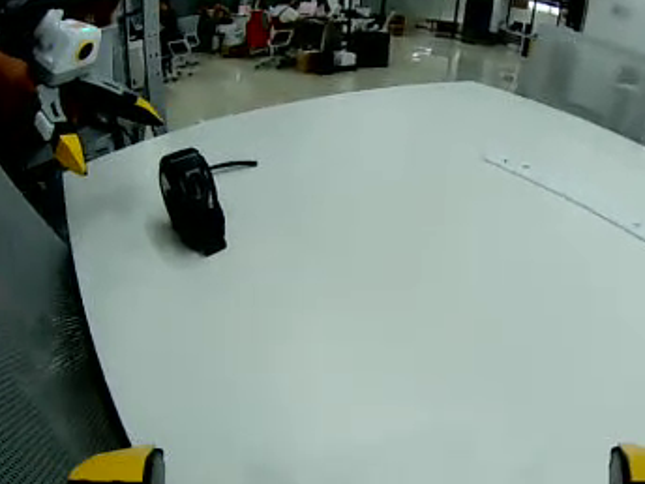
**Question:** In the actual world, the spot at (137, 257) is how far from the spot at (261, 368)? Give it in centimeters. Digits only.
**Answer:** 20.2

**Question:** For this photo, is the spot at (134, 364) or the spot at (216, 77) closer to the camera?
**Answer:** spot at (134, 364)

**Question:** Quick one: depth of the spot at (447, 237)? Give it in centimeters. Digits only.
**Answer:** 40.5

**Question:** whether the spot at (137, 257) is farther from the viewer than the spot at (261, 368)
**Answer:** yes

